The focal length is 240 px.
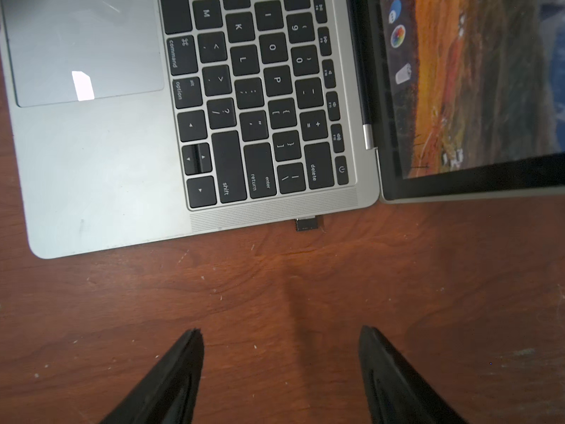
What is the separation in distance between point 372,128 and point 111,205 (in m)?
0.17

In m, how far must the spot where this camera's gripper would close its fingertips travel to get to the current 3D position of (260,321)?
0.07

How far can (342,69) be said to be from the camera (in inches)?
5.99

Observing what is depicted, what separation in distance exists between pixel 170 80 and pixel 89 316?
6.03 inches

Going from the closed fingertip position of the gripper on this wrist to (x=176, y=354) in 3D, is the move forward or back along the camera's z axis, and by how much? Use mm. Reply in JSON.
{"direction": "back", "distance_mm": 17}

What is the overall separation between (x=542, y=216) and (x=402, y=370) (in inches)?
7.29

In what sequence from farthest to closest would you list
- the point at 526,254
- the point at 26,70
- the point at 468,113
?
the point at 526,254 → the point at 26,70 → the point at 468,113

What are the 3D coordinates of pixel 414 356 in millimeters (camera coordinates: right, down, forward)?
(93, 95, 170)

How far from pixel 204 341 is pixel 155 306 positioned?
0.04 meters

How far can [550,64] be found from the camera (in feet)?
0.24

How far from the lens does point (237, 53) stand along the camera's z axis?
14.9 centimetres

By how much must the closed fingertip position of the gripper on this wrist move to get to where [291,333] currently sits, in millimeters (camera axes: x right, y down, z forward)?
(6, 28, 68)

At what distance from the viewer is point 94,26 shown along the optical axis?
14.5 cm

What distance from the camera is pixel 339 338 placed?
0.17m

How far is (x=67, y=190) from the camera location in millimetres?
148

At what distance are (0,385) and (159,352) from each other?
0.340 ft

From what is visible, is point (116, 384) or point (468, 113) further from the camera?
point (116, 384)

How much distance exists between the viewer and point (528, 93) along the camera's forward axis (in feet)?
0.26

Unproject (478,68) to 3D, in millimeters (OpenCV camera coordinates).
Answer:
(76, -52, 91)

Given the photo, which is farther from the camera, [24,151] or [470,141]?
[24,151]

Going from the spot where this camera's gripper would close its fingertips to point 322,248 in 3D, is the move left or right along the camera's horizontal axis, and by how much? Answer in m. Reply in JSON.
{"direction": "right", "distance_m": 0.026}

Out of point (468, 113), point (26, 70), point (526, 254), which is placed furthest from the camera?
point (526, 254)

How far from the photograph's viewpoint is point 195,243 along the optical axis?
6.24 inches

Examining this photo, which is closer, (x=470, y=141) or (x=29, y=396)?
(x=470, y=141)

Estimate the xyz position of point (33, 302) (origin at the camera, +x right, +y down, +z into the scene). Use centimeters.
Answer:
(-16.2, 5.5, 15.5)

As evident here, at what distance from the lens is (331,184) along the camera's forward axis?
15.5cm

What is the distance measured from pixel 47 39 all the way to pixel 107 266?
13.6 cm
